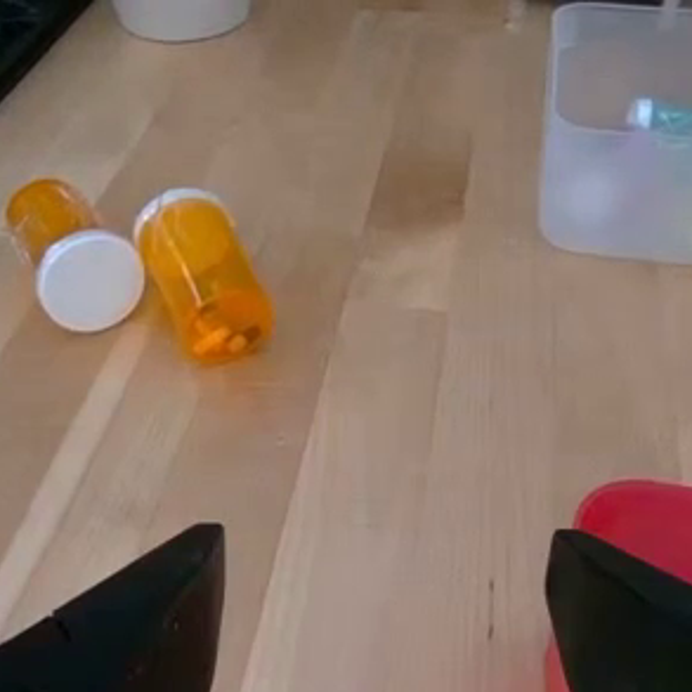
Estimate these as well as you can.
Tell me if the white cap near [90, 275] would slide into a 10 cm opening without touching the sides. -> Yes
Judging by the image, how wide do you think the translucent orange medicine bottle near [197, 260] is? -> Approximately 3.8 cm
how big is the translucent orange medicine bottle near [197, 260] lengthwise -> Approximately 7.7 cm
